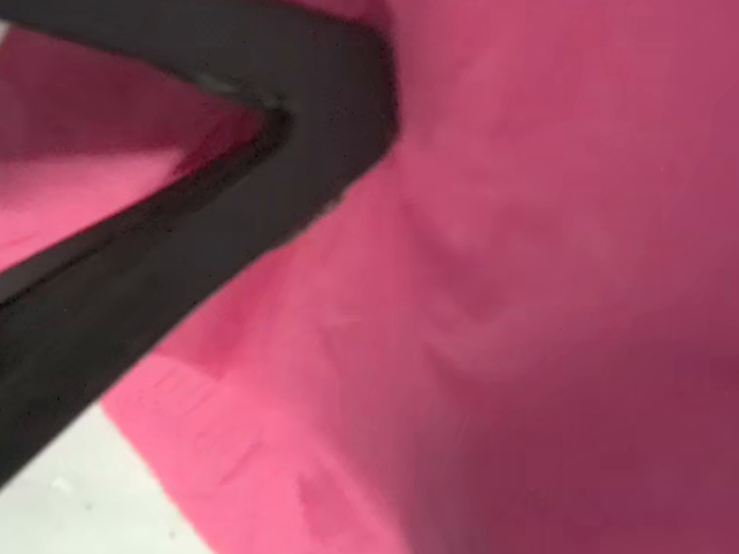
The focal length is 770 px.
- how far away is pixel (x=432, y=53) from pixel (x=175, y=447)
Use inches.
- 3.4 in or so.
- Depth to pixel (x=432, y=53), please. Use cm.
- About 9.1 cm from the camera.
